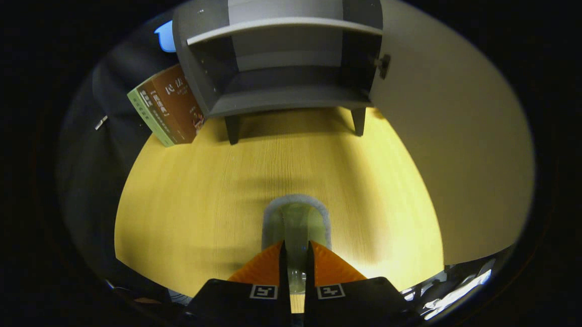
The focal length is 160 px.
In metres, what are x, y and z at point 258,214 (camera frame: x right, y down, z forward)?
(-0.056, 0.101, 0.268)

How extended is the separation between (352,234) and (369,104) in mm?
271

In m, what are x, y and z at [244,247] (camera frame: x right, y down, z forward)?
(-0.078, 0.156, 0.230)

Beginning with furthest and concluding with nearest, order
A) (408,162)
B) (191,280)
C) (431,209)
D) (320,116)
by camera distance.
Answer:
(320,116) > (408,162) > (431,209) > (191,280)

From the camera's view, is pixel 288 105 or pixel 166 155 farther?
pixel 166 155

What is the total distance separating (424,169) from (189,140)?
52.7 centimetres

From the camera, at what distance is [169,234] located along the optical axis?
0.801ft

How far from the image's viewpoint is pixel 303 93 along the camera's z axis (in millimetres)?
298

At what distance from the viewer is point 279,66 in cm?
45.0

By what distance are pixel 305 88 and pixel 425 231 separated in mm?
410

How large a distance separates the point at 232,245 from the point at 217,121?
40.8 cm

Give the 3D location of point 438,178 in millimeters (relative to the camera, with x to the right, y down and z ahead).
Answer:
(170, 16, 132)

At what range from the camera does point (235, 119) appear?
14.58 inches

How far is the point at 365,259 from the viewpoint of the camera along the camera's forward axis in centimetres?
19.7

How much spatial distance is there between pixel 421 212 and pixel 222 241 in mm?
378

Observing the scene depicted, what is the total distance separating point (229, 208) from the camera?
0.28m

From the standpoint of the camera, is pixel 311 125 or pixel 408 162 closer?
pixel 408 162

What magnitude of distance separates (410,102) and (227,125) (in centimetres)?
36.7

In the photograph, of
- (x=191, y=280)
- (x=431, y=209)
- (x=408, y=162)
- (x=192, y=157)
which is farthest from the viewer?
(x=192, y=157)

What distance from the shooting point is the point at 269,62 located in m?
0.43

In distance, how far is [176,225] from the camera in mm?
258

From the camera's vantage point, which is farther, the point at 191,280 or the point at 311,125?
the point at 311,125

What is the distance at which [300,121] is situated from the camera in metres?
0.43
